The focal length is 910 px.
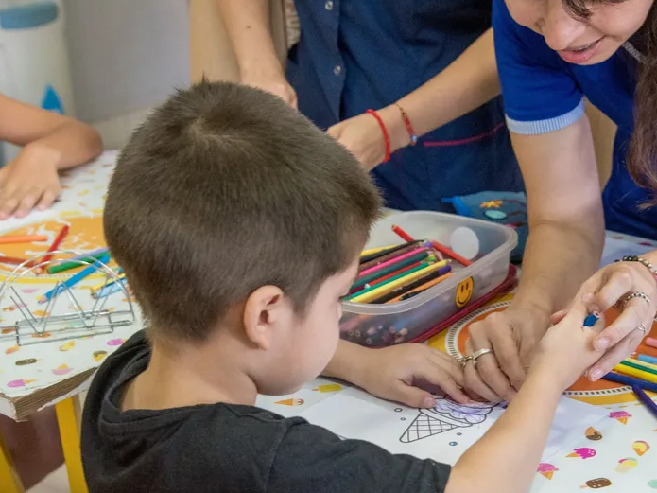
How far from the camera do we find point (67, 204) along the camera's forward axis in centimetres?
154

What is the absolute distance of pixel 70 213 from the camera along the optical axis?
1501 mm

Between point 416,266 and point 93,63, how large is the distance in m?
2.66

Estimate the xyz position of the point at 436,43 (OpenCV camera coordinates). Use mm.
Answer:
(171, -323, 1446)

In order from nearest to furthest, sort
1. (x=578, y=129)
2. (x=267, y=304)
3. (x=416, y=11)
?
1. (x=267, y=304)
2. (x=578, y=129)
3. (x=416, y=11)

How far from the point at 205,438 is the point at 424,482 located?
0.55ft

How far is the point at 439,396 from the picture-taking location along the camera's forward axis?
0.92 metres

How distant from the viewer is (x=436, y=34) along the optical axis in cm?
144

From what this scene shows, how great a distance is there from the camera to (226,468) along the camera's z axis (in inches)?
25.9

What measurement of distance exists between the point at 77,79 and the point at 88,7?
275 millimetres

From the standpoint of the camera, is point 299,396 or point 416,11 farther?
point 416,11

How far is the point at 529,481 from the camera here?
0.73 meters

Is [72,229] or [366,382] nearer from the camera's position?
[366,382]

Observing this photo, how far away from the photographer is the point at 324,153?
74cm

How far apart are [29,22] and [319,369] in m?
2.26

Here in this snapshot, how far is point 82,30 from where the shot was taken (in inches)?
134

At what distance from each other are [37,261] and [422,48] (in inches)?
26.7

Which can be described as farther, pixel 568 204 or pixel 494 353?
pixel 568 204

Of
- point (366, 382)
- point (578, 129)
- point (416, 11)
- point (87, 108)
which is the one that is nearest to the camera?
point (366, 382)

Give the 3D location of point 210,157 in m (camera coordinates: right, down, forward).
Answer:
(-0.09, -0.07, 0.70)

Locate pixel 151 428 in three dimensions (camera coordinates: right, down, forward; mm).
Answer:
(-137, 141, 701)

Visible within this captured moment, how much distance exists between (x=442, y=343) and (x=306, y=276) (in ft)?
1.14

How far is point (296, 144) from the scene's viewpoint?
2.39 ft
